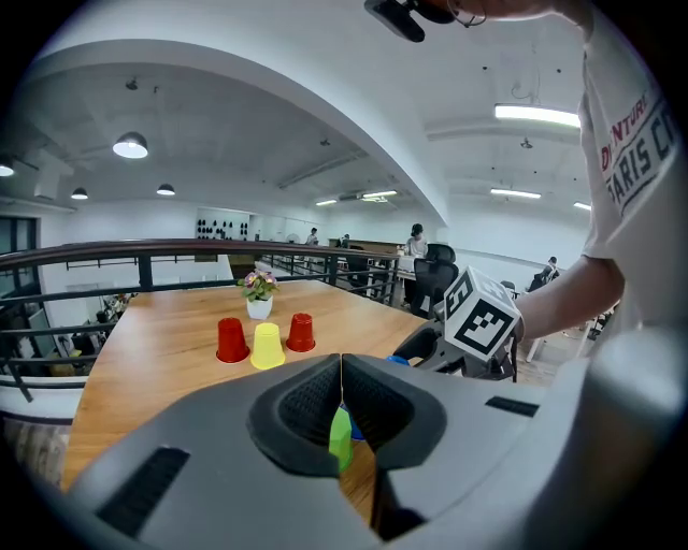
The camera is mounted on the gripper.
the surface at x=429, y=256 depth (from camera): 61 in.
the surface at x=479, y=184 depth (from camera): 127 in.
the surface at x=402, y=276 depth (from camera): 93 in.
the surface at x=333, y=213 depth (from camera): 213 in.
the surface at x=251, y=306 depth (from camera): 18 in.
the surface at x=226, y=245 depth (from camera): 29 in.
